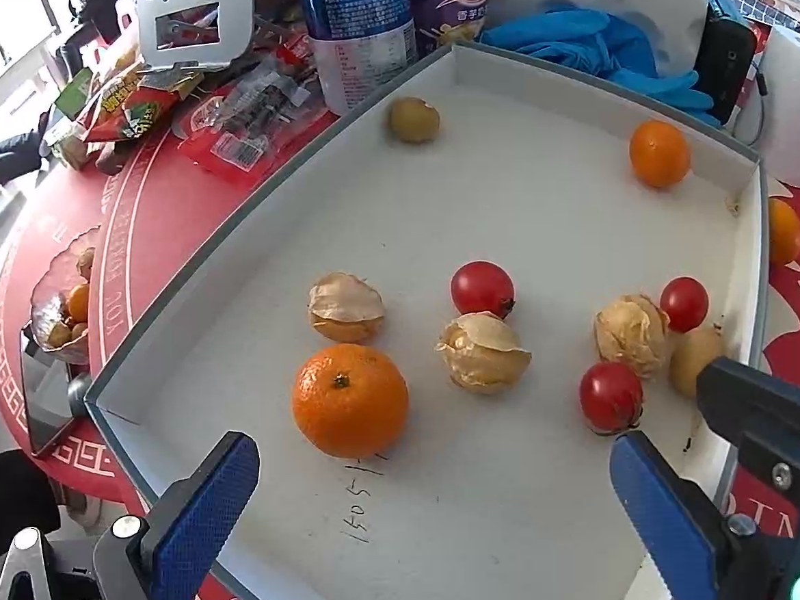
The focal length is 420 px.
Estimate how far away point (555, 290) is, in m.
0.172
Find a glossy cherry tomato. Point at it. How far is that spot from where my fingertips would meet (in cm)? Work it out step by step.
Where the fingertips would meet: at (432, 425), depth ≈ 13.1 cm
Glossy cherry tomato: at (479, 285), depth ≈ 15.1 cm
Ahead = object depth − fingertip depth = 15.1 − 13.1 = 2.0 cm
Right of the fingertips ≈ 1.7 cm
Down from the fingertips ≈ -4.6 cm
Straight-line distance = √(ahead² + right² + down²) = √(2.0² + 1.7² + (-4.6)²) = 5.3 cm
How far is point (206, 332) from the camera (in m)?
0.169
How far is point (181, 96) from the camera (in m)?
0.269
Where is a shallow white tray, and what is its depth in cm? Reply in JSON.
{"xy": [498, 585], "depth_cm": 11.7}
